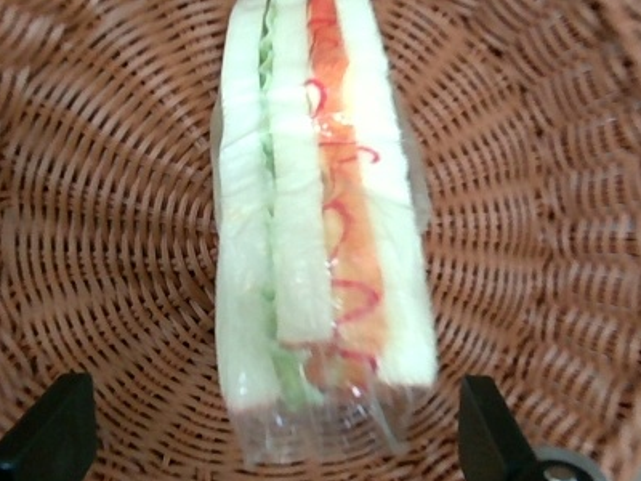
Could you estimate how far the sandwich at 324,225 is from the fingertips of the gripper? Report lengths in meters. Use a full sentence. The sandwich at 324,225 sits 0.046 m from the gripper's fingertips.
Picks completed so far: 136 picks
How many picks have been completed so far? So far, 136 picks have been completed.
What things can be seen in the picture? A wrapped sandwich in a brown wicker basket, with the dark gripper fingers at the lower edges.
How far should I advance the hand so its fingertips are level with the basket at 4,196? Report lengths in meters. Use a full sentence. The approach depth from the fingertips to the basket at 4,196 is about 0.079 m.
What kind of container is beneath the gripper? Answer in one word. Basket
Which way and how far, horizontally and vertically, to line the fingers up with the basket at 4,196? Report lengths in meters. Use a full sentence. Aiming the tool tip at the basket at 4,196 without moving forward requires 0.110 m left and 0.036 m up.
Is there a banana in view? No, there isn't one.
